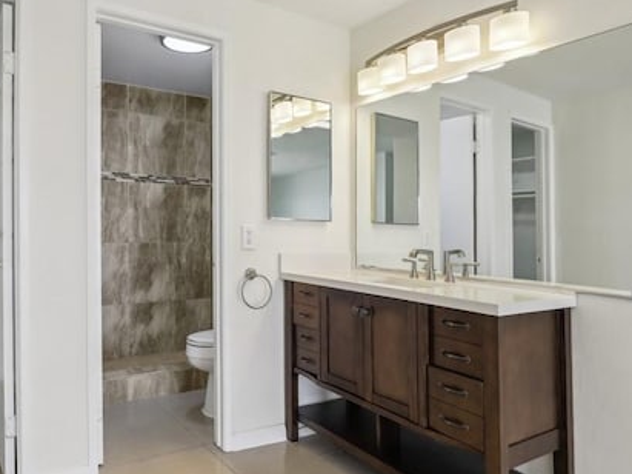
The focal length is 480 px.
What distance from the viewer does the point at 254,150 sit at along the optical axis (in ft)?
8.00

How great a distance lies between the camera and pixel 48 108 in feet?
6.14

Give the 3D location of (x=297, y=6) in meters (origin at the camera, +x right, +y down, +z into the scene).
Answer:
(-0.11, -1.19, 2.51)

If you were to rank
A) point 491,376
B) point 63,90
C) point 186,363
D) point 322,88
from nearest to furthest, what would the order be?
point 491,376 → point 63,90 → point 322,88 → point 186,363

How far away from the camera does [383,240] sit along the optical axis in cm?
266

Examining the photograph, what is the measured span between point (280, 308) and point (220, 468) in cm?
82

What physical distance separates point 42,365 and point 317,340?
1.23 metres

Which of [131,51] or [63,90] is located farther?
[131,51]

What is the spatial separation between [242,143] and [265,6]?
0.73 m

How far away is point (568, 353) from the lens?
1.82 metres

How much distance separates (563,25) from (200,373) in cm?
285

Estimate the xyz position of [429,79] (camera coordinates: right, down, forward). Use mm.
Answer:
(524, -745, 2363)

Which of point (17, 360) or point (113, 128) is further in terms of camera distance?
point (113, 128)

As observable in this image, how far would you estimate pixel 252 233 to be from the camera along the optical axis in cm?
243

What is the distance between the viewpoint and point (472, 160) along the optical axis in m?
2.25

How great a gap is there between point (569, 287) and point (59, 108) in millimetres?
2101

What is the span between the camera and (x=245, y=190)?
2.41 metres

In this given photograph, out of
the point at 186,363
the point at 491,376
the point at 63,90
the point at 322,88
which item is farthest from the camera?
the point at 186,363

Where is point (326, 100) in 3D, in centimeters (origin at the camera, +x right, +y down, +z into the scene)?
(5, -76, 271)

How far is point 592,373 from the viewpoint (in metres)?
1.79

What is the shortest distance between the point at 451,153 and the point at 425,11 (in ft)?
2.33

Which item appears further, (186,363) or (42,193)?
(186,363)

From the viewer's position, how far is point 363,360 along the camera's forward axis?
6.78ft
